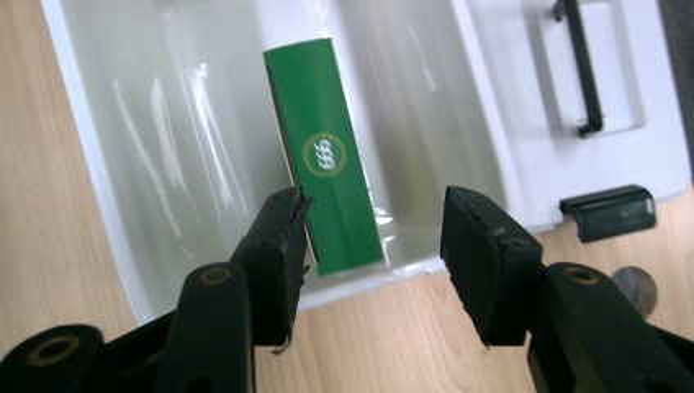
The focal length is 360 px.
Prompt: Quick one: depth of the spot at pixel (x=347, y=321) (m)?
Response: 0.280 m

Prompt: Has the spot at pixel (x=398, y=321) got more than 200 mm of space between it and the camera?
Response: yes

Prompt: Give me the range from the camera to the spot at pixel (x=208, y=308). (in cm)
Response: 6.1 cm

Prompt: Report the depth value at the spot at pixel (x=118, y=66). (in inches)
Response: 10.1 in

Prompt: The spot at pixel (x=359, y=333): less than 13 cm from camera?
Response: no

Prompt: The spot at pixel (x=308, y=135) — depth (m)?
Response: 0.137 m

